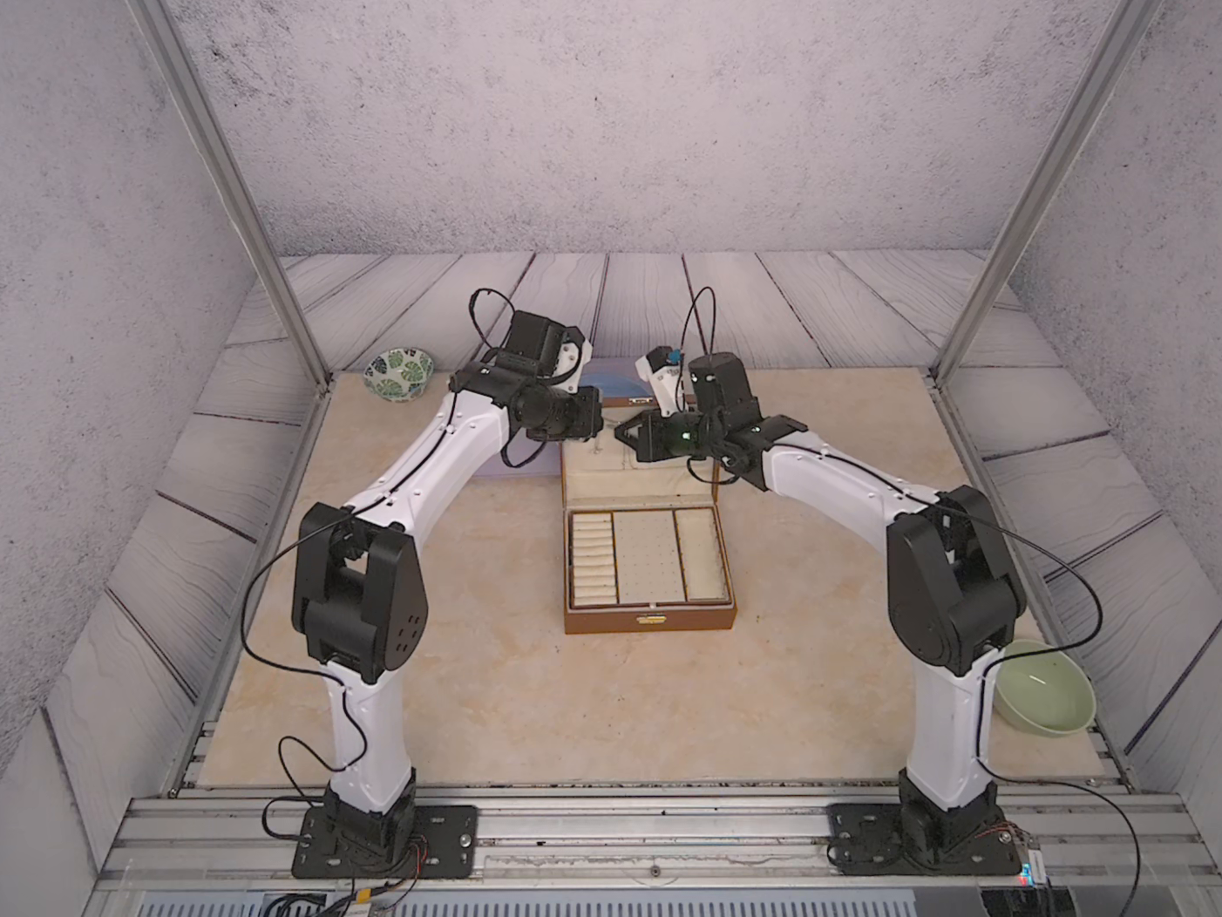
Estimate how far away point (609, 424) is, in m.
0.922
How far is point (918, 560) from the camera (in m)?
0.519
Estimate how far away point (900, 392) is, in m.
1.208
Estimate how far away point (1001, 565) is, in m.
0.540
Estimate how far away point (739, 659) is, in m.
0.887
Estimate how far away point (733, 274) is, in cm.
110.8
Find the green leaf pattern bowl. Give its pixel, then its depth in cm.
(397, 373), 121.8 cm
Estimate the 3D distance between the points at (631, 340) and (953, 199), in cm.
55.9
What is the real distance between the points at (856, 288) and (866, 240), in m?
0.095
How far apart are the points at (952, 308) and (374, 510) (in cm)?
106.6
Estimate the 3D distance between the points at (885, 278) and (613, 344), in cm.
48.1
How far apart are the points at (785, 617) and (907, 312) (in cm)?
60.2
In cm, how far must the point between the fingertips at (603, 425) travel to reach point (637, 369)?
9.5
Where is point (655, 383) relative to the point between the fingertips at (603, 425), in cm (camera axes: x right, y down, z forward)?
6.7, -5.5, -4.9
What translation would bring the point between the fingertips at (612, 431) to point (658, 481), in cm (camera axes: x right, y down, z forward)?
7.0, 7.4, 5.1
